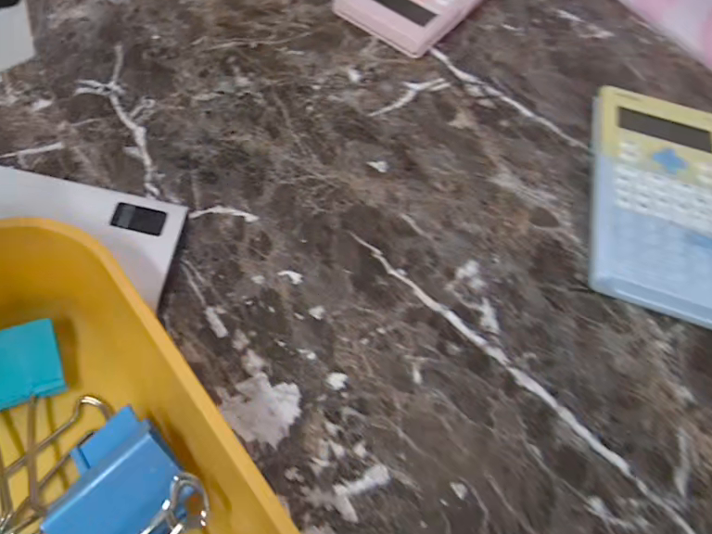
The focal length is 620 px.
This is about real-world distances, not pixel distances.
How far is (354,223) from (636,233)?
6.24 inches

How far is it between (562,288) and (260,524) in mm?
233

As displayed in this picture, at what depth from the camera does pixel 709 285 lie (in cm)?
38.6

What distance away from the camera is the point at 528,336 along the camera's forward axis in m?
0.362

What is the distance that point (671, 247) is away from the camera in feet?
1.301

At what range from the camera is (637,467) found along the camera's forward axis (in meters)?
0.333

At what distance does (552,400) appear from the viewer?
0.343 meters

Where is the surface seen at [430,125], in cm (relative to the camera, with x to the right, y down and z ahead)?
(4.6, -9.0, 44.3)

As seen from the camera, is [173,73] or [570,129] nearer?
[173,73]

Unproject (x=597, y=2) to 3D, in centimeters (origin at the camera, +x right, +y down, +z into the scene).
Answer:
(19.6, -21.0, 58.1)

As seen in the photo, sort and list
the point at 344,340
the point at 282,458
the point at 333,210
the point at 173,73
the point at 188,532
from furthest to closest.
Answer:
the point at 173,73
the point at 333,210
the point at 344,340
the point at 282,458
the point at 188,532

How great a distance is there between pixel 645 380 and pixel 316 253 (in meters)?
0.179

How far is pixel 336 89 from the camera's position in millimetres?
445

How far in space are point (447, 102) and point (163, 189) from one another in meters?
0.212

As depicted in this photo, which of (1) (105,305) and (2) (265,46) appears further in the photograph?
(2) (265,46)

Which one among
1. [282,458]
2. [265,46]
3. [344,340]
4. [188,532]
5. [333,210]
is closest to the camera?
[188,532]

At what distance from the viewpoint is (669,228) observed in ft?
1.331

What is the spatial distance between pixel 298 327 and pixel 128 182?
0.443 ft

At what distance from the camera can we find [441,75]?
18.84 inches

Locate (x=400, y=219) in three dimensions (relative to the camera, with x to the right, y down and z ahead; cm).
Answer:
(2.3, -2.7, 38.9)

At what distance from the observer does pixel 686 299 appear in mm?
379

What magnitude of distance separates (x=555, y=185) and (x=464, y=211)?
6.9 cm

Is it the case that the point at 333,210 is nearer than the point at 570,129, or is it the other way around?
the point at 333,210
